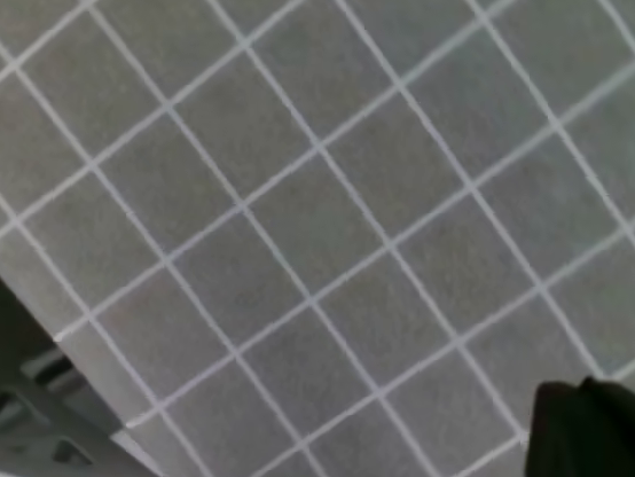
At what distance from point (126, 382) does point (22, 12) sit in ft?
0.510

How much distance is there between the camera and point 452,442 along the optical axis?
297 mm

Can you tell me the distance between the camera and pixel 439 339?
11.45 inches

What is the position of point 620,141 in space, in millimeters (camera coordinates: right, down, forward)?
(118, -38, 279)

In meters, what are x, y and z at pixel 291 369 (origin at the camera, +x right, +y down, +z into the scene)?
(-0.011, 0.055, 0.293)

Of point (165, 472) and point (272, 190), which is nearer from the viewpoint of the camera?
point (272, 190)

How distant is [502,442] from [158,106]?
0.653ft

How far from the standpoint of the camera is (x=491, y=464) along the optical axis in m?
0.298

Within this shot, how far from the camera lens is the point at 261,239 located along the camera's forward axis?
285 millimetres

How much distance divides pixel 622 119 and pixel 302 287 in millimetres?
142

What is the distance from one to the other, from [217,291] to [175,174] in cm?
5.1

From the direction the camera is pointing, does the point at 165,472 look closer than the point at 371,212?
No

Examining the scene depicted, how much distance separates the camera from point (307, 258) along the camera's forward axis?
28.6cm

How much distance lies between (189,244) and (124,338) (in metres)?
0.049

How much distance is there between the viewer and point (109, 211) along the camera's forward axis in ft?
0.933

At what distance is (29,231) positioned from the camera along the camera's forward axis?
28.6 cm

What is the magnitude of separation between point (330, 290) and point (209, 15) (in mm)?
120

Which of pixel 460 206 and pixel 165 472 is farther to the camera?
pixel 165 472

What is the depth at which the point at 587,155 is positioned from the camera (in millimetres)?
280

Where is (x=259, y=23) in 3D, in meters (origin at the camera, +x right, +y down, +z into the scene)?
(-0.023, -0.084, 0.275)

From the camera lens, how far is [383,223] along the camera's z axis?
284 mm
